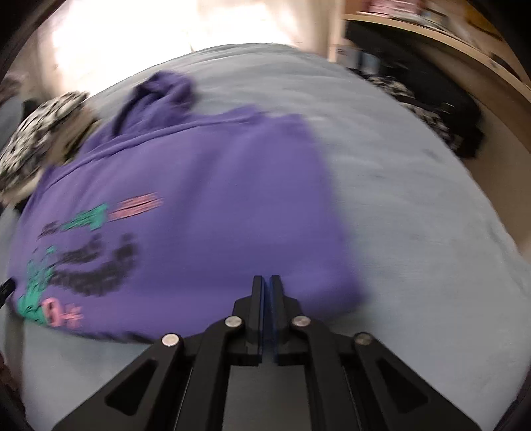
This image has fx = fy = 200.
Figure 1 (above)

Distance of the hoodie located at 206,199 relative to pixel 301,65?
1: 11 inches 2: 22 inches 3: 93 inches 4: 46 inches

2

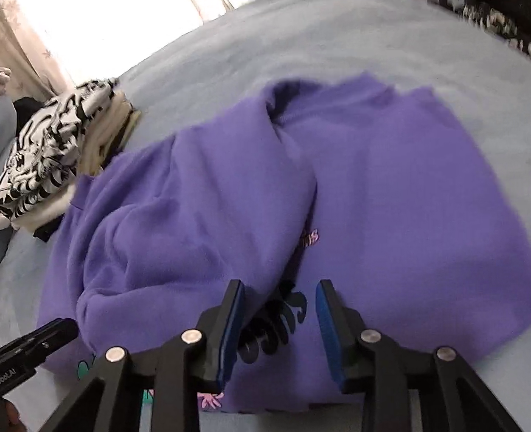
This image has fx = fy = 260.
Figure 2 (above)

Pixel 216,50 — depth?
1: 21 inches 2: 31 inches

1

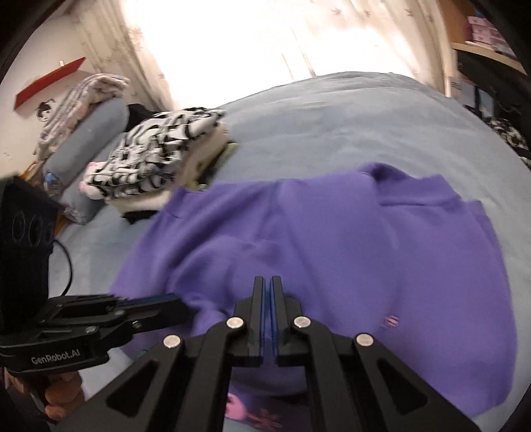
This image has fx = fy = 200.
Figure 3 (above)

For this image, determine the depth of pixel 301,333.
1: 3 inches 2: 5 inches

1

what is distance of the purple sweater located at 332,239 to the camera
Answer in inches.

7 inches

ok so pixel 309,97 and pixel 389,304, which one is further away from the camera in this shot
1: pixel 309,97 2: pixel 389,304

1

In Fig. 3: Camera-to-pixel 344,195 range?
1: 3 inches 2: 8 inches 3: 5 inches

2

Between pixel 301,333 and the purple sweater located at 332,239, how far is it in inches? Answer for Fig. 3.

5 inches

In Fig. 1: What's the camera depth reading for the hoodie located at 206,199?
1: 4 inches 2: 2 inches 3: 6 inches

3

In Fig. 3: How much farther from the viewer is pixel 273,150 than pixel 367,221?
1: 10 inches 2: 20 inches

1

